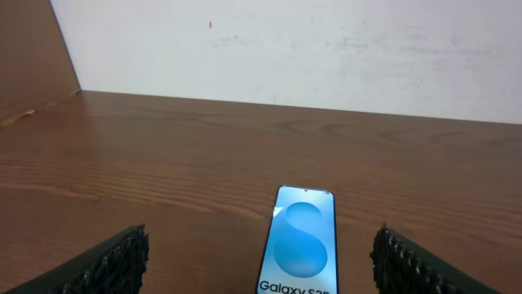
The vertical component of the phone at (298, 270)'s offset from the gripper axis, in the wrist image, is 148 mm down.
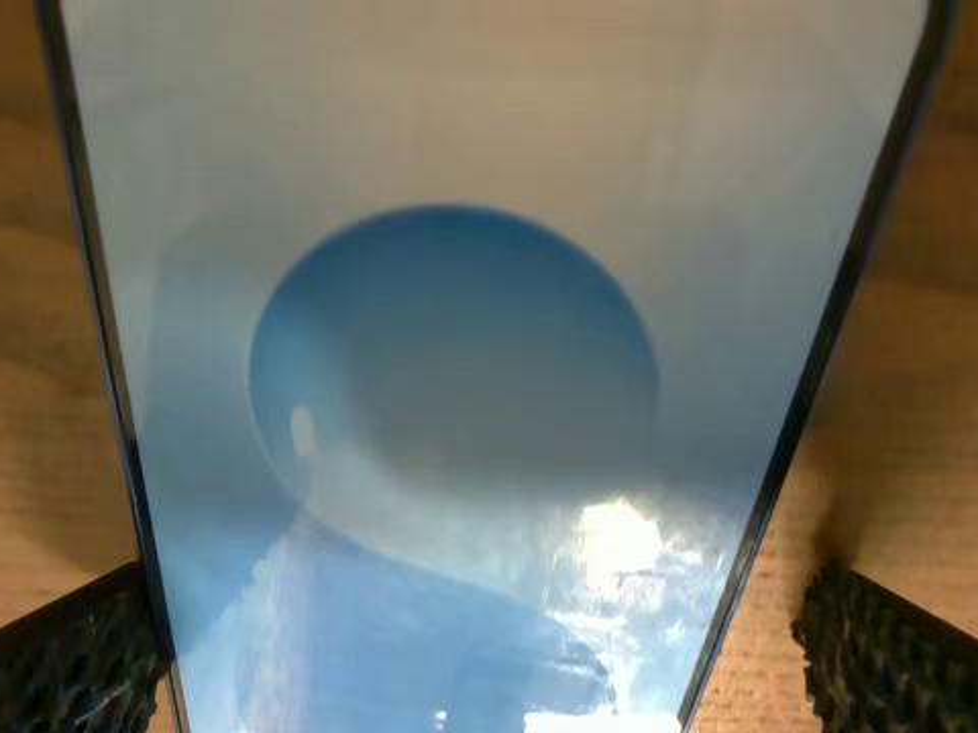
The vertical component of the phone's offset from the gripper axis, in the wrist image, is 55 mm up.
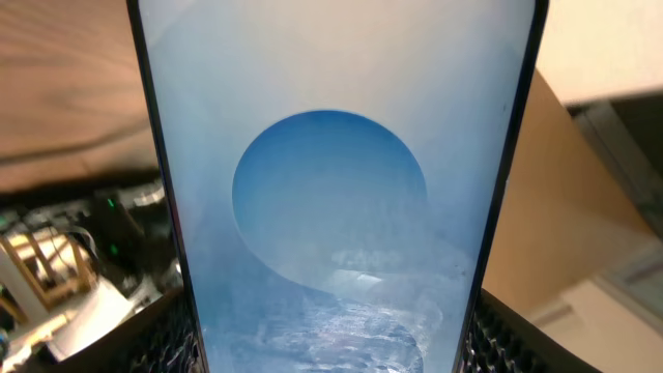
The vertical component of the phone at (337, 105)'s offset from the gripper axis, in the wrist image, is 57 mm up.
